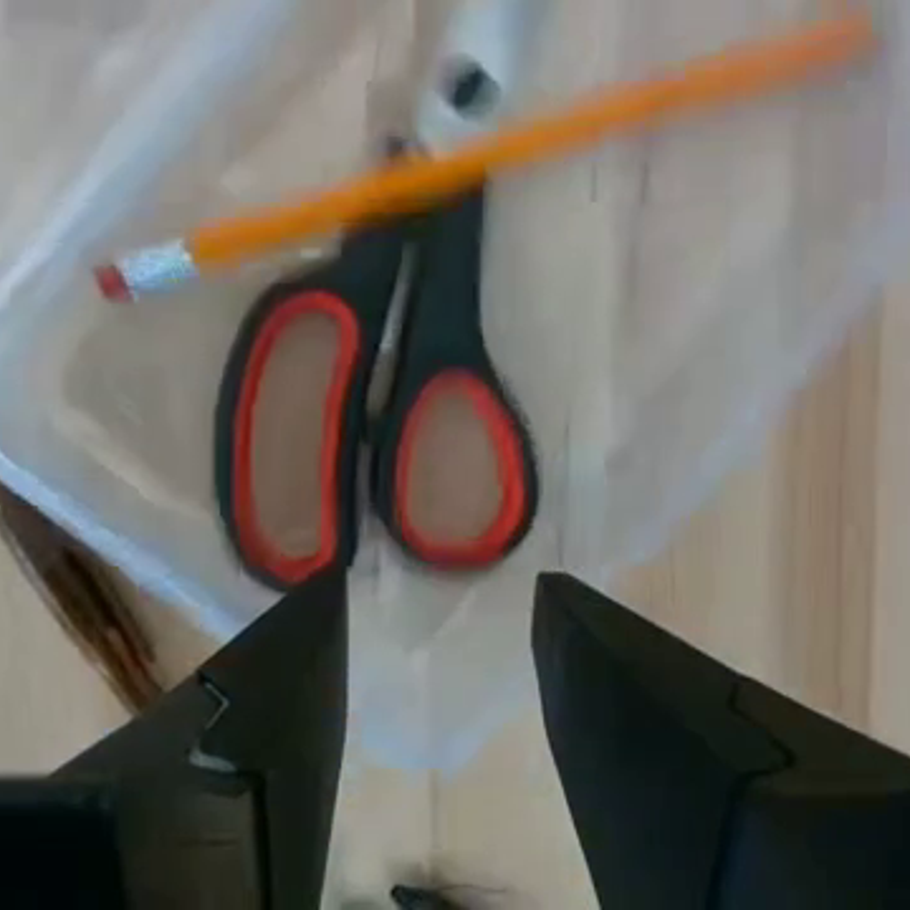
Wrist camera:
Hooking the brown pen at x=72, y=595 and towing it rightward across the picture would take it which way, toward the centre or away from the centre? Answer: toward the centre
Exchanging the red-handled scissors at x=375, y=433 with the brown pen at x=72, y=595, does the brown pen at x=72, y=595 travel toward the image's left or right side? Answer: right
